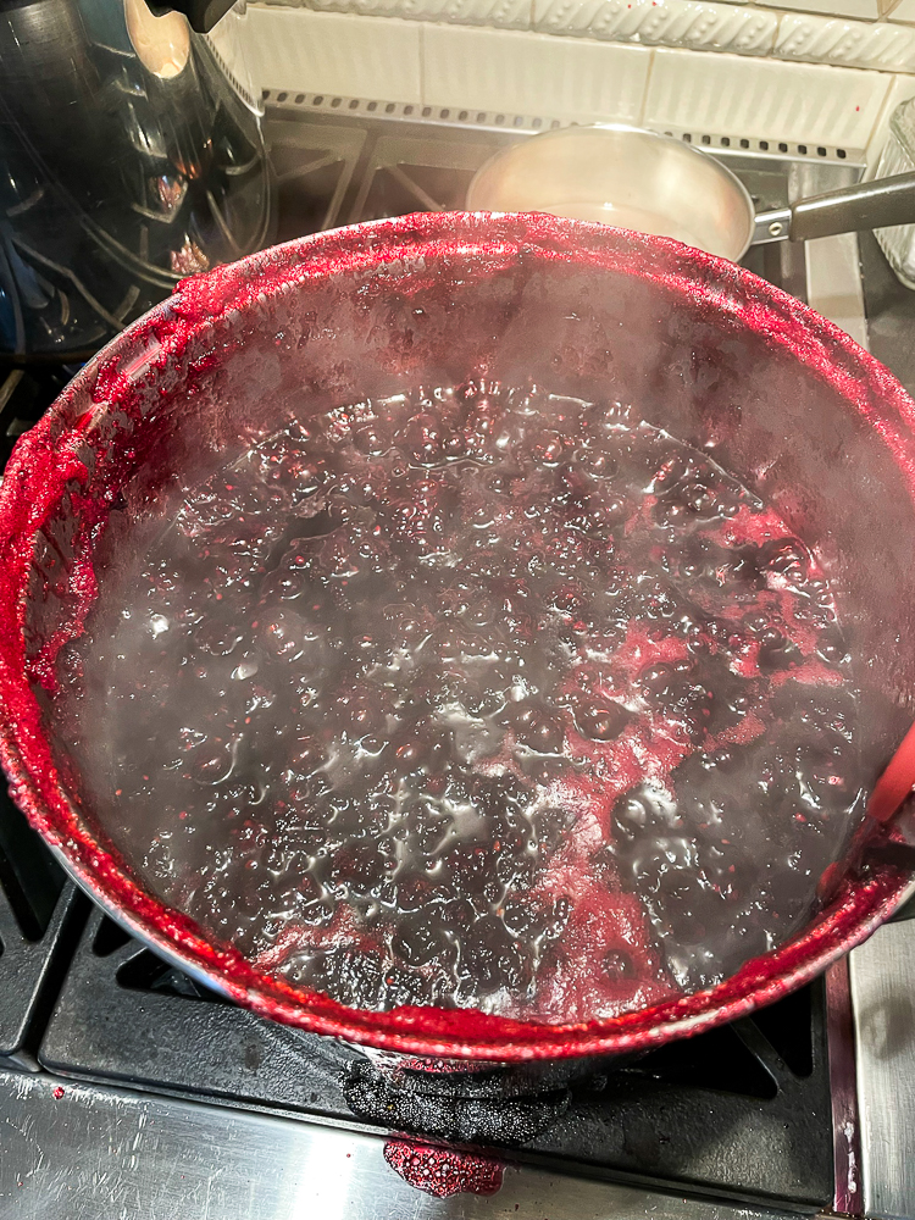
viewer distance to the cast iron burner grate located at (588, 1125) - 436 millimeters
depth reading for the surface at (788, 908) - 440 millimeters
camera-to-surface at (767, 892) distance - 443 millimeters
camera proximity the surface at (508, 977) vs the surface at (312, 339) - The surface at (508, 977)
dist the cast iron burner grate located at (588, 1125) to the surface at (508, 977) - 70 millimeters
